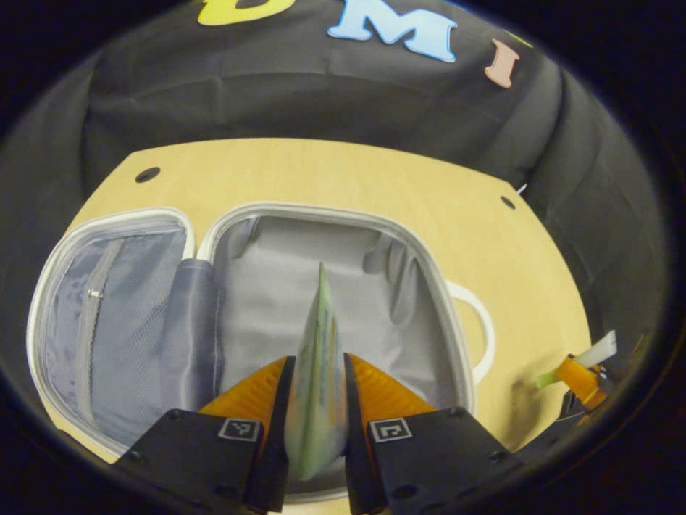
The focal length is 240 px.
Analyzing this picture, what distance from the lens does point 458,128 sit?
642 millimetres

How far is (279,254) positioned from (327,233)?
6.4 cm

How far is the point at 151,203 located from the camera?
304 mm

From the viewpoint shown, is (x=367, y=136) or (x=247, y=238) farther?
(x=367, y=136)

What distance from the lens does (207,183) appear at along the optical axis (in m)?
0.364

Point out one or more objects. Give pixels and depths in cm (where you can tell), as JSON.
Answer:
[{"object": "suitcase", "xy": [261, 213], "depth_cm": 24.0}, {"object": "green pouch", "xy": [319, 359]}]

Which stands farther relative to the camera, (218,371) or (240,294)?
(240,294)

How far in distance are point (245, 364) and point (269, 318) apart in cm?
5.9

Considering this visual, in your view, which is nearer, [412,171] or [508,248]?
[508,248]

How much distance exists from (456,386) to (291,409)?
0.523 ft

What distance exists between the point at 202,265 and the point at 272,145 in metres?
0.465

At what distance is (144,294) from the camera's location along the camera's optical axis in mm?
169

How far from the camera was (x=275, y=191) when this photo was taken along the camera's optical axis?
0.379m

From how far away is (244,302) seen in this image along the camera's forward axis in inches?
8.57

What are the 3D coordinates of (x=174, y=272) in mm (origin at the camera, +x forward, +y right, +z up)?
(188, -169, -16)

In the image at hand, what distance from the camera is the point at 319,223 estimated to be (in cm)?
24.9

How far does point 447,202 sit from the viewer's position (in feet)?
1.577

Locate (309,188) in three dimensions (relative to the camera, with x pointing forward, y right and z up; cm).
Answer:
(40.3, -5.9, 14.4)
